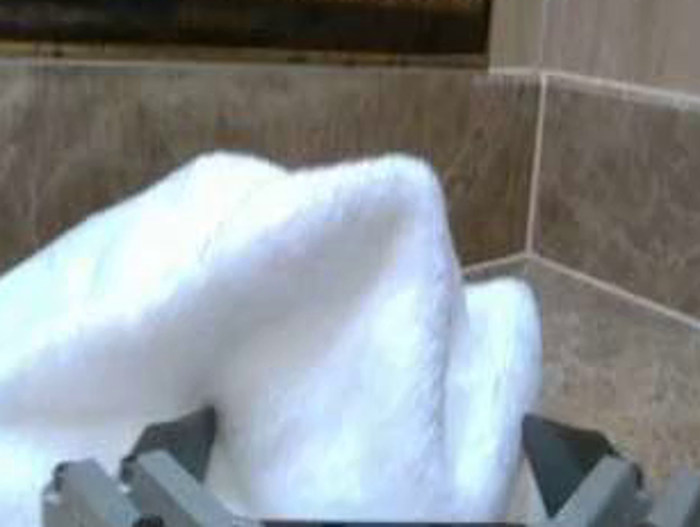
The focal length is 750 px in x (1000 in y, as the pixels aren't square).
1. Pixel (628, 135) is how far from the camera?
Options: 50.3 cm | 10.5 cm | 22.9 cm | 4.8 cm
50.3 cm
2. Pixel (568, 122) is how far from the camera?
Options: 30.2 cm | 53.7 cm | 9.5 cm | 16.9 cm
53.7 cm
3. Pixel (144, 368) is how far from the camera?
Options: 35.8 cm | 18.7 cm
18.7 cm
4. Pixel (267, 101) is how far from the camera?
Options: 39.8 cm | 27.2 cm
39.8 cm
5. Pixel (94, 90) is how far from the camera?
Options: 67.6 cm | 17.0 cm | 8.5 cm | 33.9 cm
33.9 cm
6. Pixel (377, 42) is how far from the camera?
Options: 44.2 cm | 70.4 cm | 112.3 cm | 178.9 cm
44.2 cm
